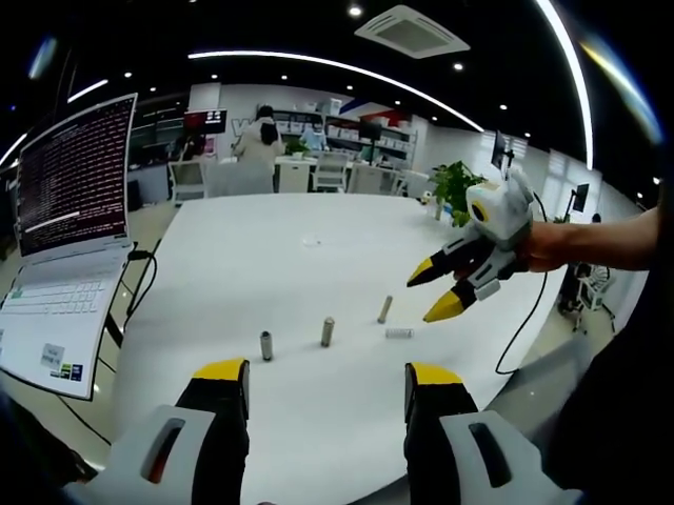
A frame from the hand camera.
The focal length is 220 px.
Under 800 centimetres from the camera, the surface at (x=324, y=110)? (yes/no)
Yes.

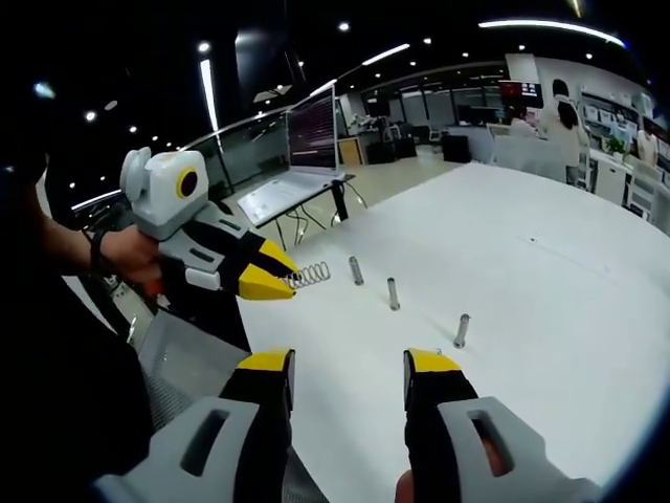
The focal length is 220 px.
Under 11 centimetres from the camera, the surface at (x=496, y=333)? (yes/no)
No.

